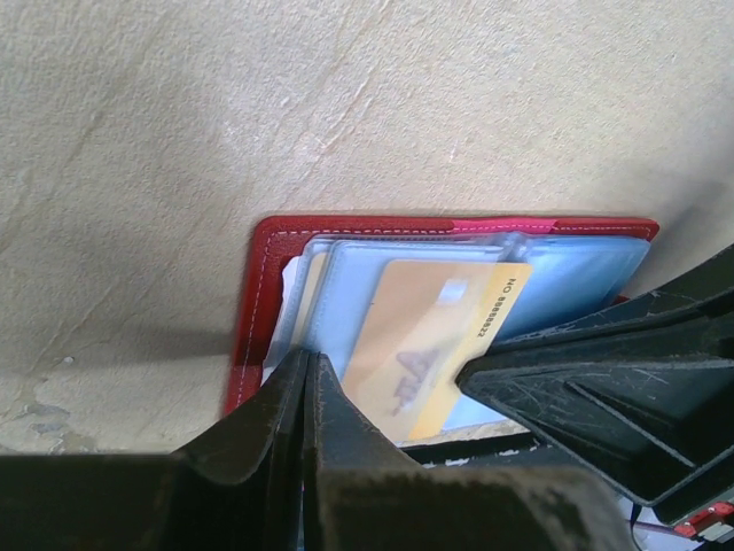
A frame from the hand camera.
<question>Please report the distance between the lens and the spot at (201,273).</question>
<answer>~4.7 inches</answer>
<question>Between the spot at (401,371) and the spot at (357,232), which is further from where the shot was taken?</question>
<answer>the spot at (401,371)</answer>
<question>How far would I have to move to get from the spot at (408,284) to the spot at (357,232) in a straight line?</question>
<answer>~0.9 inches</answer>
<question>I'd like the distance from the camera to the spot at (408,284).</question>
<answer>~5.7 inches</answer>
